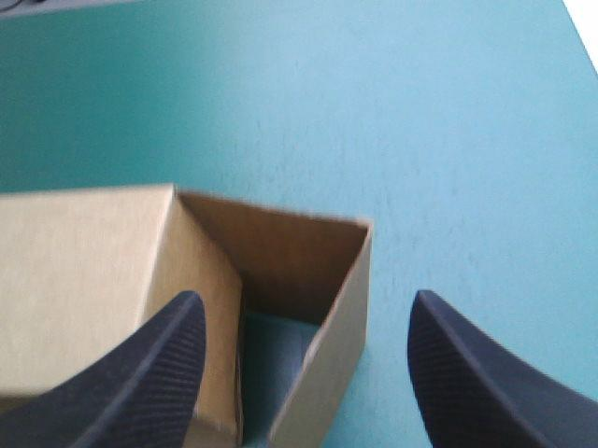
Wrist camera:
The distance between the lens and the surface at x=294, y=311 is 14.6 inches.
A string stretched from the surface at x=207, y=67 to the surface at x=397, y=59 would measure 8.5 inches.
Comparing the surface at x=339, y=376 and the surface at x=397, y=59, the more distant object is the surface at x=397, y=59.
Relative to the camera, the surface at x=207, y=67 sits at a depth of 21.2 inches.
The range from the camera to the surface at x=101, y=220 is 9.8 inches.
